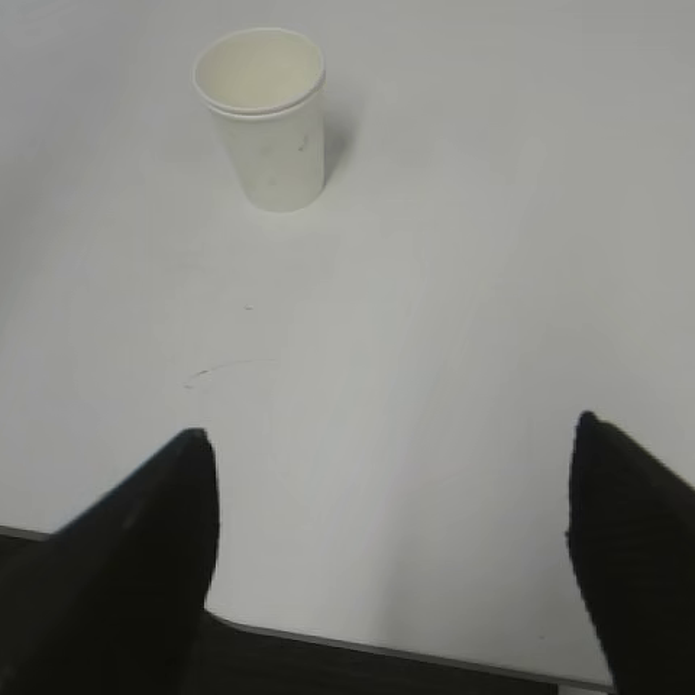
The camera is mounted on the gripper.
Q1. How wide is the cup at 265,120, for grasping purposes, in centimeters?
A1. Roughly 6.2 centimeters.

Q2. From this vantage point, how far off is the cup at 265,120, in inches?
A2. I'd say 15.1 inches.

